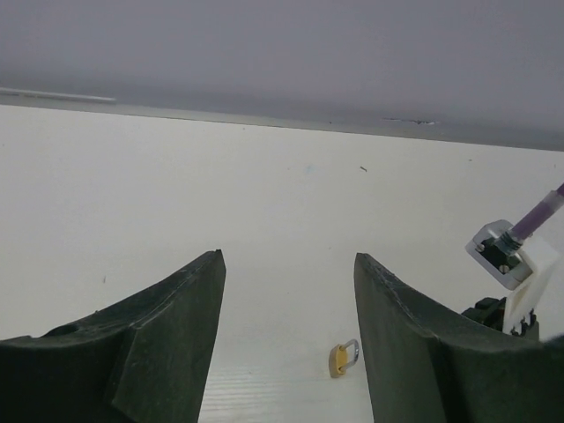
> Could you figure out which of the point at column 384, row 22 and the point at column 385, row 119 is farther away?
point at column 385, row 119
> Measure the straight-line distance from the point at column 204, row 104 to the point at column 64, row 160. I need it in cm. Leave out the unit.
20.7
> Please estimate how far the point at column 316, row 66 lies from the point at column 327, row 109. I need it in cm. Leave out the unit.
8.6
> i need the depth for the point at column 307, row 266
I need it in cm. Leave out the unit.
46.6
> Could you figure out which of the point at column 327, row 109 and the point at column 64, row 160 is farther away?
point at column 327, row 109
